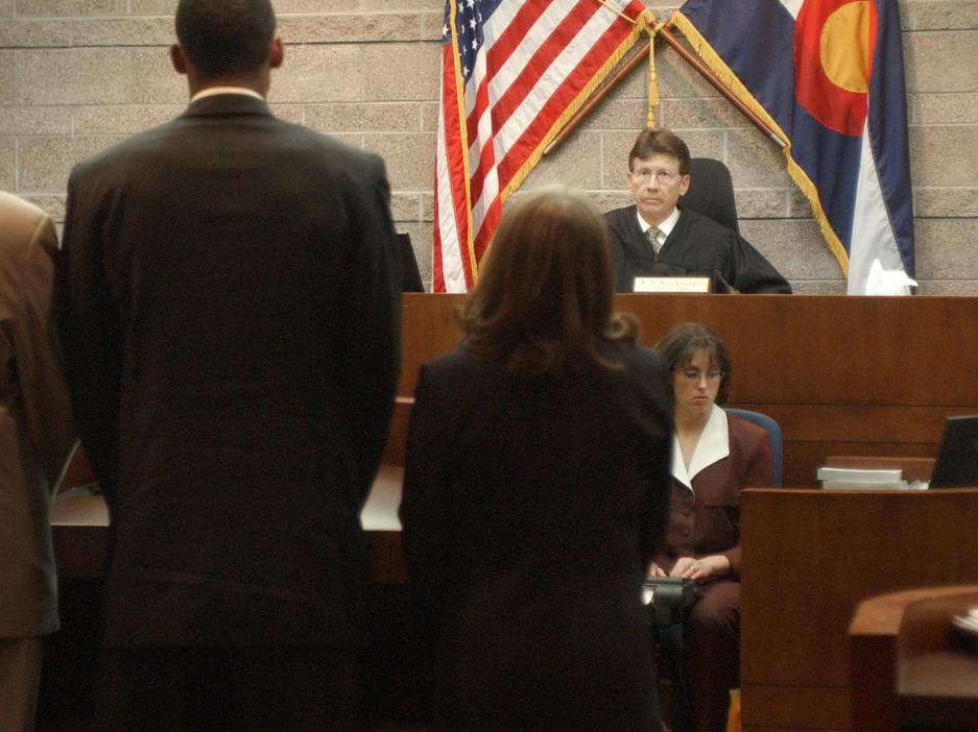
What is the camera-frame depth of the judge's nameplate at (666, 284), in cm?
864.8
